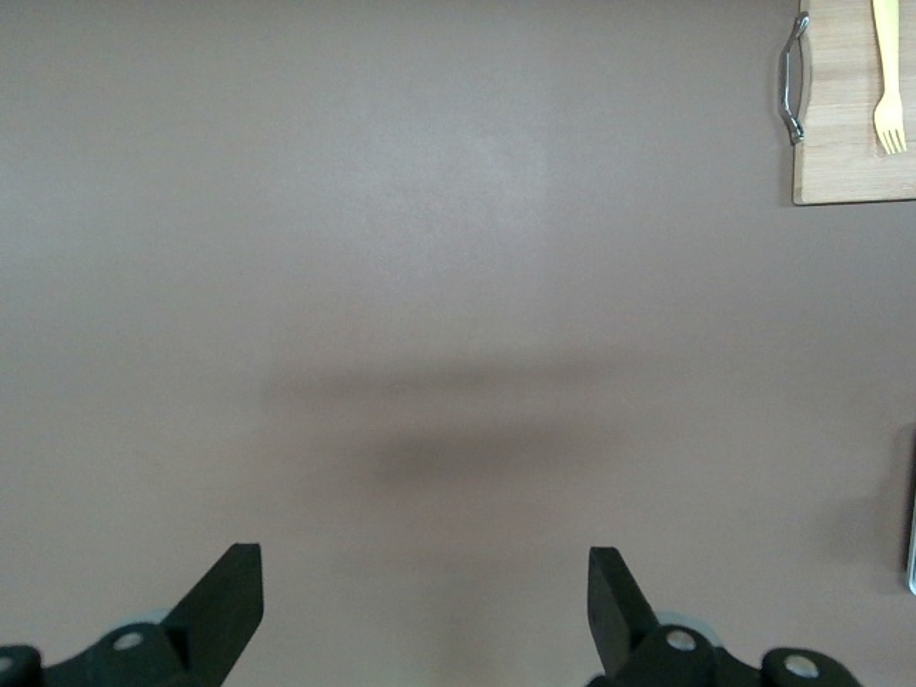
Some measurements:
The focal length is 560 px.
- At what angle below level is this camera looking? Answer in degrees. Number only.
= 81
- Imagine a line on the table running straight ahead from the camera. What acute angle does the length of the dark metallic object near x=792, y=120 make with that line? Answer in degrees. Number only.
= 4
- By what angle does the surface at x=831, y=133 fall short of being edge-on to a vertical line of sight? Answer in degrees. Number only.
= 87
